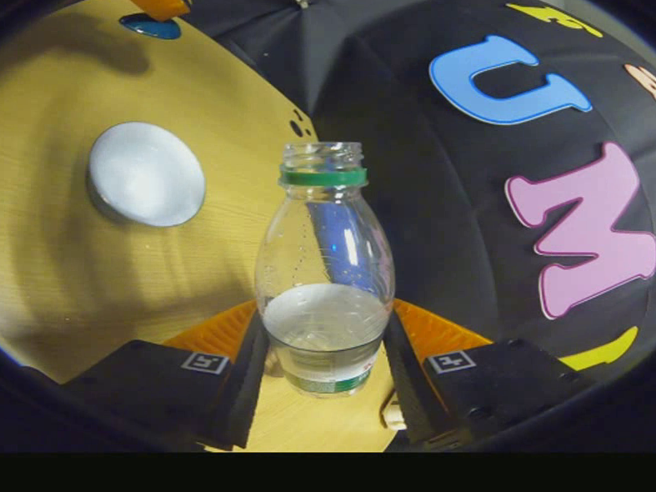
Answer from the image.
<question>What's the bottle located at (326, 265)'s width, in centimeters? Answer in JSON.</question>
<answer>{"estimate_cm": 5.5}</answer>
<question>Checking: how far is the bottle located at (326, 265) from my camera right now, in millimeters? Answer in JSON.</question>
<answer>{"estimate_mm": 98}</answer>
